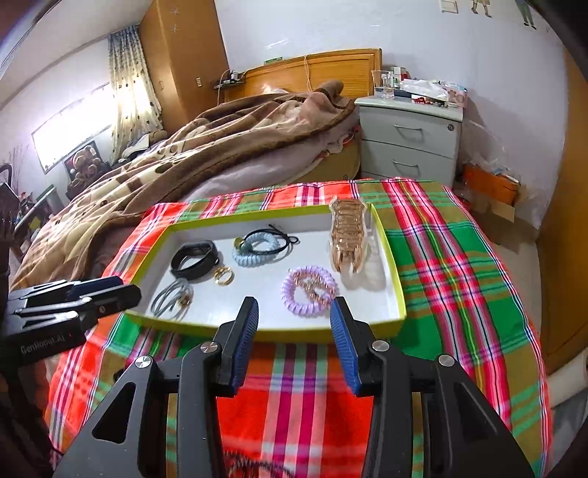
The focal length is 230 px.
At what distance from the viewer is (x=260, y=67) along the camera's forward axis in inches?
51.40

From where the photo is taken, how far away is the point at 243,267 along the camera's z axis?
24.7cm

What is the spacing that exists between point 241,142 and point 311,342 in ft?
1.994

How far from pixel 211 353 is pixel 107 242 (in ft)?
1.793

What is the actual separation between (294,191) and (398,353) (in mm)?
306

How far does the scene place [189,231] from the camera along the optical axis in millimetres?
297

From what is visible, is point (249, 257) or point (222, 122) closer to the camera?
point (249, 257)

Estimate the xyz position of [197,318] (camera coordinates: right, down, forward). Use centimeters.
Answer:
(-9.5, 7.2, 20.5)

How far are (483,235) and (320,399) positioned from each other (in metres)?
0.276

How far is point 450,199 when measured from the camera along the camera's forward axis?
0.282m

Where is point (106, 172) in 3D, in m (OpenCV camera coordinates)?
(-1.658, -0.662, 1.425)

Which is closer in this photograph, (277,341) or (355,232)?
(277,341)

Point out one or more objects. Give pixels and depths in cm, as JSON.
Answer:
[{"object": "plaid cloth", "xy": [459, 257], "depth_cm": 20.0}]

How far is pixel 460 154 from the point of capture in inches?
28.55

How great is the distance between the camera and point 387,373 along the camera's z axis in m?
0.061

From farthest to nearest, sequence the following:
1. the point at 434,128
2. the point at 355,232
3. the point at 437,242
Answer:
the point at 434,128 → the point at 437,242 → the point at 355,232

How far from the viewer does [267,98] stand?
3.759 feet

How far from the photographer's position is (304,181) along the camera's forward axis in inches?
28.38
